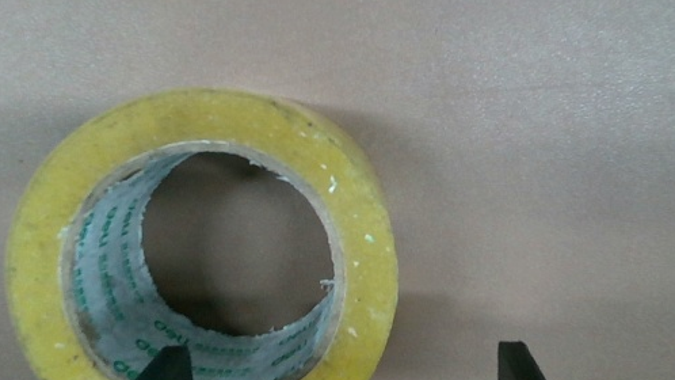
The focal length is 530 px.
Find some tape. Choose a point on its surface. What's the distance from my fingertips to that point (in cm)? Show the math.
Where the fingertips would meet: pixel (345, 353), depth ≈ 16.4 cm
Tape: pixel (92, 316), depth ≈ 15.4 cm
Forward = object depth - fingertip depth = 15.4 - 16.4 = -1.0 cm
Right of the fingertips ≈ -7.4 cm
Down from the fingertips ≈ -1.4 cm
Distance = sqrt(forward^2 + right^2 + down^2) = sqrt((-1.0)^2 + (-7.4)^2 + (-1.4)^2) = 7.6 cm
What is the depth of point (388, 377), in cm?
19.4
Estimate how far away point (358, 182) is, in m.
0.141
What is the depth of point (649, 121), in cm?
18.7
